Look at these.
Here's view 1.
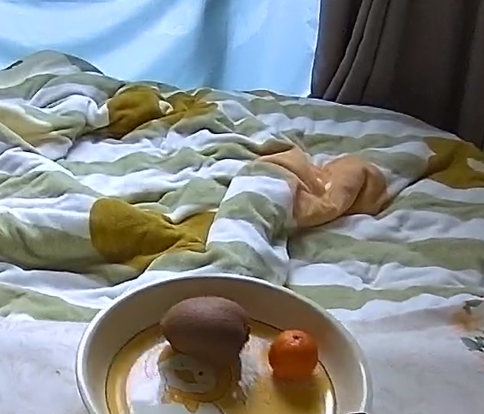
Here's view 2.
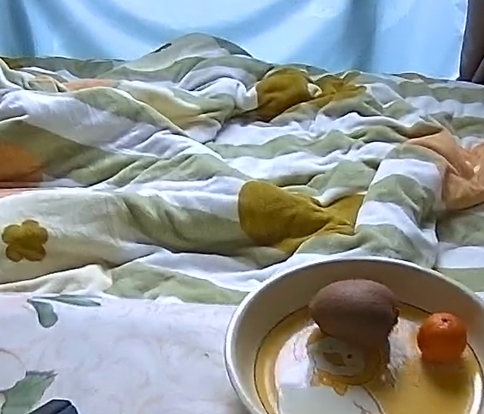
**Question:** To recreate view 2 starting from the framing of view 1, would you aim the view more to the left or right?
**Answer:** left

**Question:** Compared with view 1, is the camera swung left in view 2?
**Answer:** yes

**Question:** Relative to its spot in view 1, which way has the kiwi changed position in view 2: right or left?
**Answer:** right

